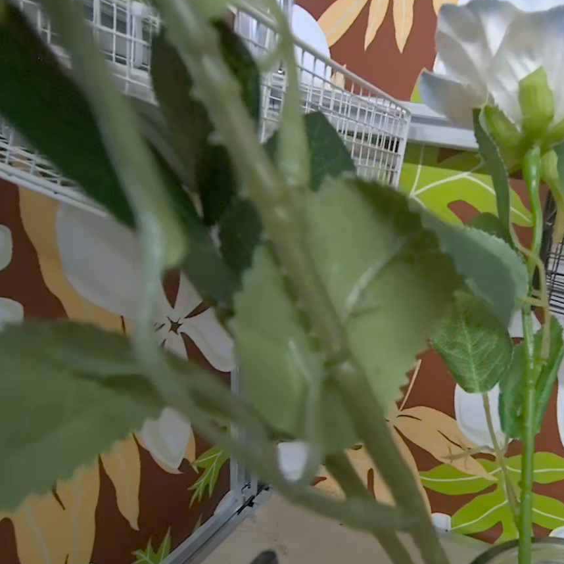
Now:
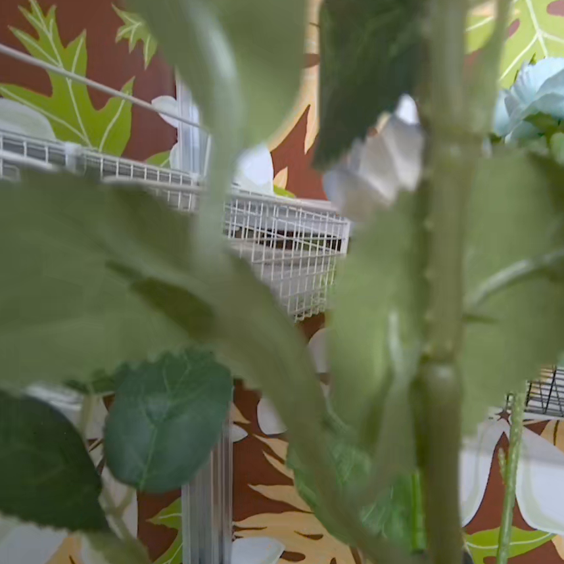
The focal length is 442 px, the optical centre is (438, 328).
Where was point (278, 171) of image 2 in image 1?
[336, 69]
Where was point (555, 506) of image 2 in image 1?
out of view
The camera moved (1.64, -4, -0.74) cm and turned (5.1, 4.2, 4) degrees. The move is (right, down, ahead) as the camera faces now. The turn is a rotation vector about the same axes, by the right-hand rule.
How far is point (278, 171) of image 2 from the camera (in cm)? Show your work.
In image 1: (336, 69)
Lens distortion: small, but non-square pixels can throw off triangulation
Depth: about 44.2 cm
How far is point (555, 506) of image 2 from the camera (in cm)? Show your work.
In image 1: out of view, so can't triangulate
Depth: about 45.5 cm
